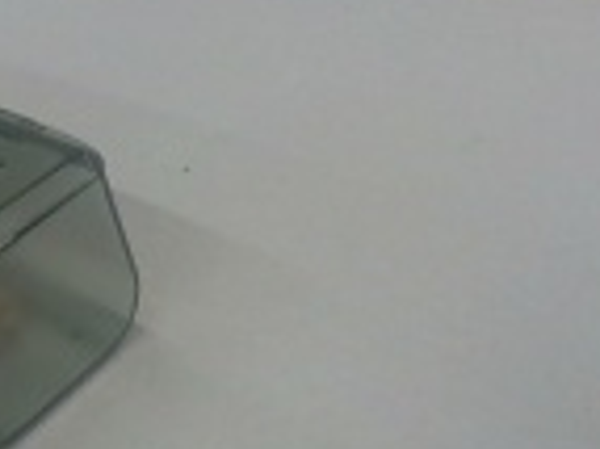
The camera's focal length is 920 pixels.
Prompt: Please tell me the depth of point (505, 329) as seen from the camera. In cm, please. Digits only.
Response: 20.5

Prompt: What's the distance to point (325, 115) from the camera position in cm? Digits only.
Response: 28.7

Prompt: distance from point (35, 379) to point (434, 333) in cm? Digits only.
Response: 9.0

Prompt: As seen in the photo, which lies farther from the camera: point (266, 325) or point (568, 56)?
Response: point (568, 56)

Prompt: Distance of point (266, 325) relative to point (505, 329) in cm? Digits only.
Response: 5.5

